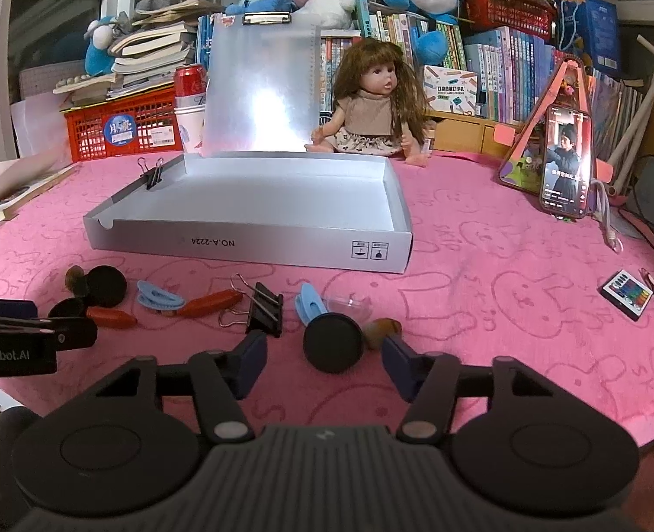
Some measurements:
1. Estimate depth: the stand near (528,156). Use a full sentence.
The picture puts the stand near (528,156) at a depth of 42.8 centimeters.
2. Estimate the distance between the camera and the blue clip near (308,301). Use a full sentence.
From the lens, the blue clip near (308,301) is about 19.5 centimeters away.
3. Could you check which is nearer to the camera, the can near (190,81) or the red basket near (122,128)? Use a full sentence.
Looking at the can near (190,81) and the red basket near (122,128), the camera sits closer to the can.
4. I'd like the distance from the camera to the empty grey box near (252,243). Use a full sentence.
The empty grey box near (252,243) has a depth from the camera of 24.0 centimeters.
5. Could you estimate how far the doll near (373,110) is from the camera? Use a full sentence.
The range from the camera to the doll near (373,110) is 52.3 centimeters.
6. The black binder clip near (265,315) and the spot at pixel (154,7): which is further from the camera? Use a full sentence.
Seen from the camera, of the black binder clip near (265,315) and the spot at pixel (154,7) the further one is the spot at pixel (154,7).
7. What's the as-the-crow-flies distance from the can near (190,81) to the empty grey box near (252,243)? Use a full sentence.
The direct distance between the can near (190,81) and the empty grey box near (252,243) works out to 45.5 centimeters.
